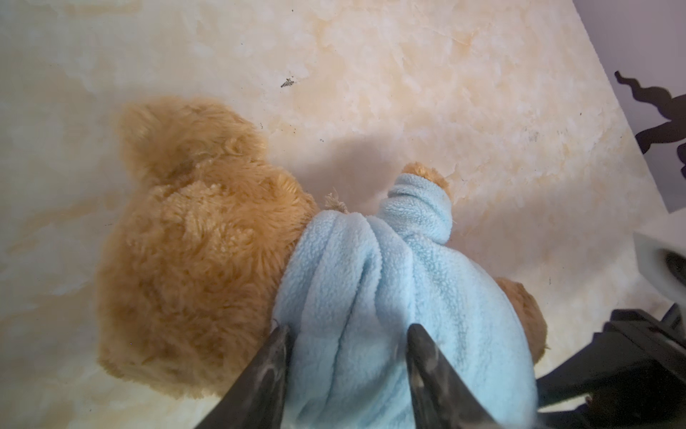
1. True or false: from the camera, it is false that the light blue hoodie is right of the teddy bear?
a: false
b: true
a
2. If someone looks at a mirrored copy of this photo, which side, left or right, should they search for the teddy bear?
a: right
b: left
a
